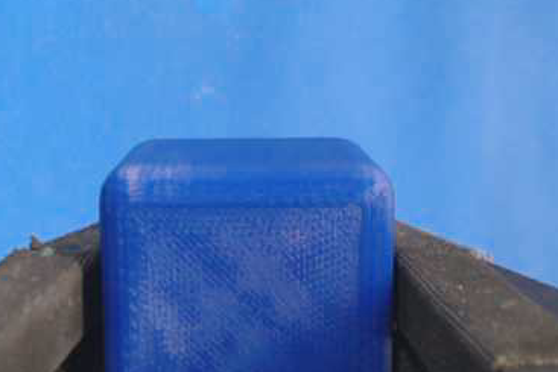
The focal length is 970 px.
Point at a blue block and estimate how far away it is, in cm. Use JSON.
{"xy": [248, 295], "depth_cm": 12.4}
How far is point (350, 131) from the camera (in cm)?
29.0
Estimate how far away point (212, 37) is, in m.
0.282
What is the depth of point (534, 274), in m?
0.304
